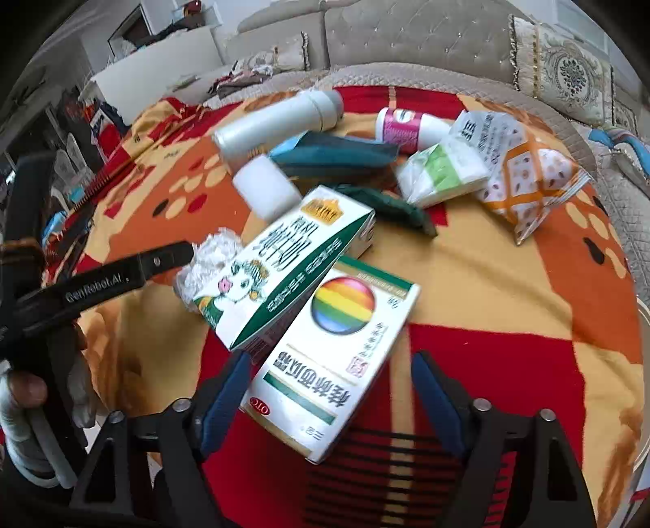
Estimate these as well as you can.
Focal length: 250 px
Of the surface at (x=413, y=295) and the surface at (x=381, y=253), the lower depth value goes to the surface at (x=413, y=295).
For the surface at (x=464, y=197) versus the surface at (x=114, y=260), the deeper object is the surface at (x=464, y=197).
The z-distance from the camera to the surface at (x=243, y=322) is thirteen centimetres.
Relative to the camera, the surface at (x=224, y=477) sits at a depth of eleven centimetres.
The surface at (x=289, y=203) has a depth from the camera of fifteen centimetres.
